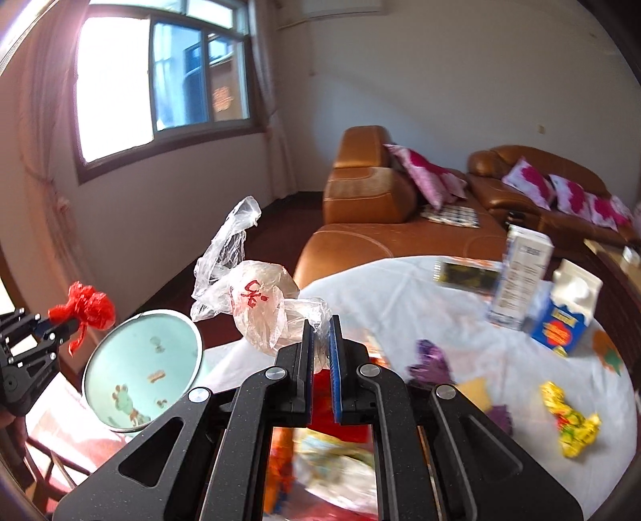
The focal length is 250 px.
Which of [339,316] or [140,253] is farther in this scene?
[140,253]

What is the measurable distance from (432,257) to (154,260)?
55.25 inches

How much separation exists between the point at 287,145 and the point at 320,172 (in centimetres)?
46.8

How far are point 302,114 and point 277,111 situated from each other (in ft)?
0.939

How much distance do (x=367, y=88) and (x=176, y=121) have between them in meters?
1.804

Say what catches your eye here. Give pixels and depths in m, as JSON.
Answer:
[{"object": "worktop", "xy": [401, 289], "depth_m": 0.342}]

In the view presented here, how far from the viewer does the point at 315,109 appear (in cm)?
222.3

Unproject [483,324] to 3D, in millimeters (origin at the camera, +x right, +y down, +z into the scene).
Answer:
(224, 82, 270)

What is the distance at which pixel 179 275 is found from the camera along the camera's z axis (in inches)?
55.32

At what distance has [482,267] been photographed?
330 mm

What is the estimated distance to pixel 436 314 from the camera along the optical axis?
295 millimetres

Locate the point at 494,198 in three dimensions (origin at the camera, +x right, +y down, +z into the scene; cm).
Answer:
(125.4, -45.5, 138.0)

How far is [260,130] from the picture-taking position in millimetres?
2116

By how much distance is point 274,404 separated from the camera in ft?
0.221

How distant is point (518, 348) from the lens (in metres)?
0.221

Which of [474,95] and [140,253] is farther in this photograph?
[474,95]

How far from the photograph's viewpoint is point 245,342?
27.4 cm
